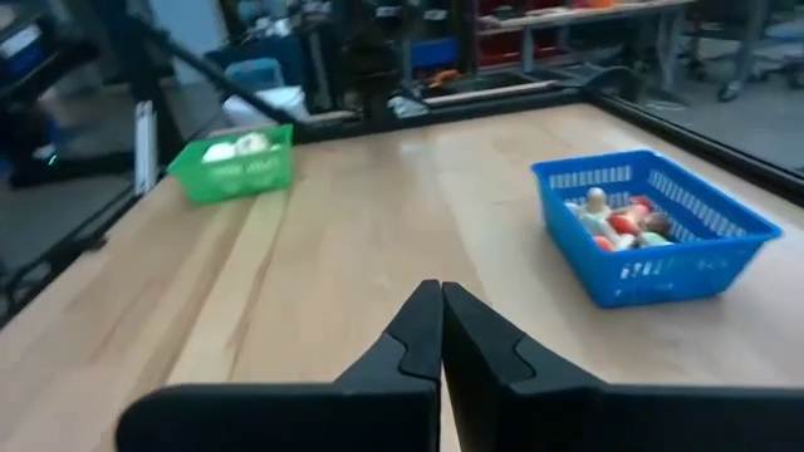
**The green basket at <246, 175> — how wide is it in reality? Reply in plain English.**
It measures about 14.2 centimeters.

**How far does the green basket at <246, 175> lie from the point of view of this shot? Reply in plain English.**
It's 52.3 centimeters away.

